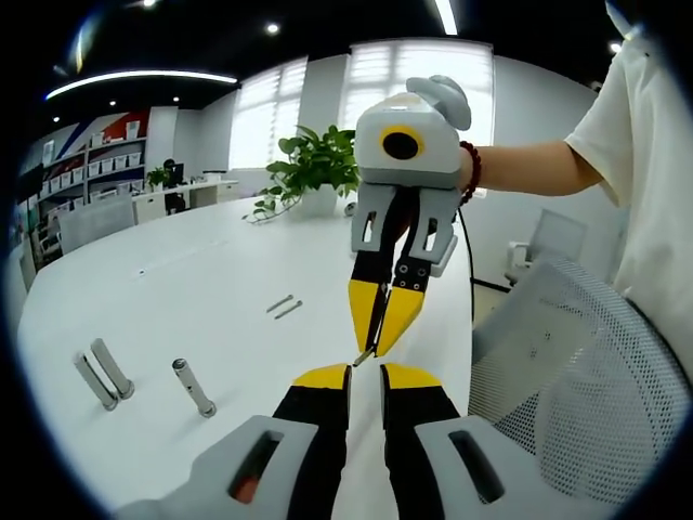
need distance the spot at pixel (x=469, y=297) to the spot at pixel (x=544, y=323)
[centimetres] Measured in 3D, the distance from the spot at pixel (x=469, y=297) to the spot at pixel (x=544, y=323) is 19.5 cm.
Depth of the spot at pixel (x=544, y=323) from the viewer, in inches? The distance between the lens and the spot at pixel (x=544, y=323) is 7.7 in.
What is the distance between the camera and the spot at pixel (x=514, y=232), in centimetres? The spot at pixel (x=514, y=232) is at a depth of 189.6 cm.
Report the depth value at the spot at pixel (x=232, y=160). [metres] The distance from the camera to the spot at pixel (x=232, y=160) is 3.353 m.
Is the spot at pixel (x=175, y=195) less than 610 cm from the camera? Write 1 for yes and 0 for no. 1
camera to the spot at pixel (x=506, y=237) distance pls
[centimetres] The distance from the camera to the spot at pixel (x=506, y=237) is 195.9 cm.
